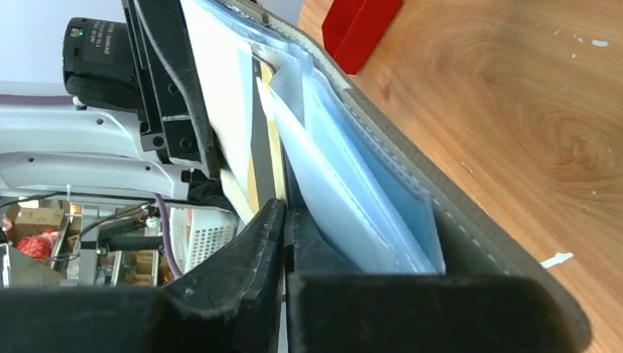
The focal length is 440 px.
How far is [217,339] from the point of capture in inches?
1.88

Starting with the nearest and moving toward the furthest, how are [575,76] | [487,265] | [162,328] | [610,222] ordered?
1. [162,328]
2. [487,265]
3. [610,222]
4. [575,76]

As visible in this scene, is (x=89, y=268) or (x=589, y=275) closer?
(x=589, y=275)

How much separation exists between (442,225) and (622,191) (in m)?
0.14

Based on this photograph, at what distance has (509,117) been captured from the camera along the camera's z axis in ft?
0.81

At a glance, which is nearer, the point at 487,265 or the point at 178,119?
the point at 487,265

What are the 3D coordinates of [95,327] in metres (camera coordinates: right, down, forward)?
(-0.016, 0.011, 0.032)

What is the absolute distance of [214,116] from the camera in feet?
0.54

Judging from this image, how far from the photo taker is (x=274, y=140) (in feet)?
0.41

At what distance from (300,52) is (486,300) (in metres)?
0.09

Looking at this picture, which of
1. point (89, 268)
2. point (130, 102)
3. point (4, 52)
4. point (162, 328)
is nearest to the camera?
point (162, 328)

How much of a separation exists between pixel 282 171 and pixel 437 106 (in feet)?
0.70

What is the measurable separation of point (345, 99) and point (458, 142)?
20.5cm

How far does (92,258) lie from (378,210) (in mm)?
917

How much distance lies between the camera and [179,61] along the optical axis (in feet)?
0.65

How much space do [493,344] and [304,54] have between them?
0.09 meters

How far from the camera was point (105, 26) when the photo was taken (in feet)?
0.99

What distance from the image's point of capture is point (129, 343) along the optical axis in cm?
3.2

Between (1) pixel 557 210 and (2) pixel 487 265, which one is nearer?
(2) pixel 487 265

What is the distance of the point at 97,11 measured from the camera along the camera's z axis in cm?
64.5

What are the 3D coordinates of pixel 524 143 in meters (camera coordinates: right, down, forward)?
(0.114, -0.018, 0.235)

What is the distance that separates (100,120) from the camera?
1.187ft

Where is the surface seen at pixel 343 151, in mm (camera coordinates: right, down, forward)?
(7, -6, 100)
